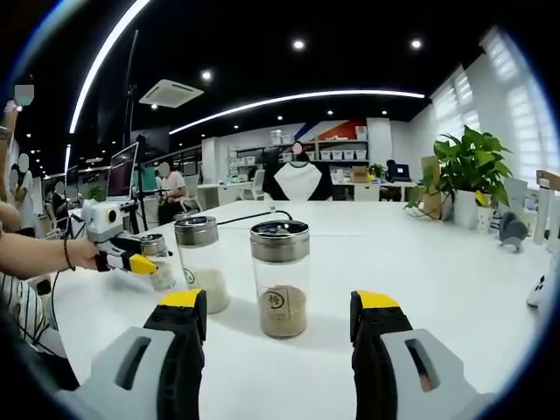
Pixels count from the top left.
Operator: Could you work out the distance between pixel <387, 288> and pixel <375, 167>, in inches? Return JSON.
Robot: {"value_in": 119.2}
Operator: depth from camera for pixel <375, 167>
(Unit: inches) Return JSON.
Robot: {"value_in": 107.9}
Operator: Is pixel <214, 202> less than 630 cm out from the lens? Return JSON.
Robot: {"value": true}
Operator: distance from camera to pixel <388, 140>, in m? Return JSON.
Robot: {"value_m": 4.161}
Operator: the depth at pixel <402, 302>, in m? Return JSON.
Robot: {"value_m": 0.186}
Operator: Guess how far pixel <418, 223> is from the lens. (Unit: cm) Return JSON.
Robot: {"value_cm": 50.1}
